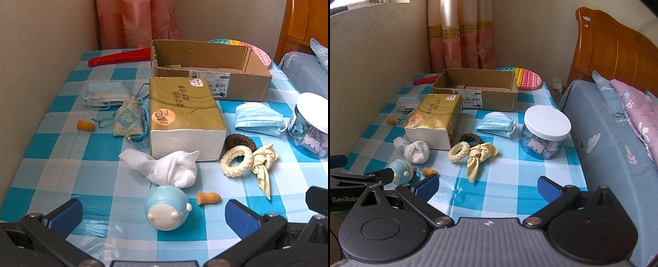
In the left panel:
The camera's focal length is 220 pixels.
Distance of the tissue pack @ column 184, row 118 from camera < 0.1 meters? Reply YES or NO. NO
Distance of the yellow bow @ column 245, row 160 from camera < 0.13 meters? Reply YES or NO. NO
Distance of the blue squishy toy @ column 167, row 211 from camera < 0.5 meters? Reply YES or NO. YES
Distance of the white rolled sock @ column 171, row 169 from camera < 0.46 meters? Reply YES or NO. YES
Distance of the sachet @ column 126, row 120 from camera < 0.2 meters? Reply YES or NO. NO
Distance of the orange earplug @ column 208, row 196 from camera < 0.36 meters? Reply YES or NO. YES
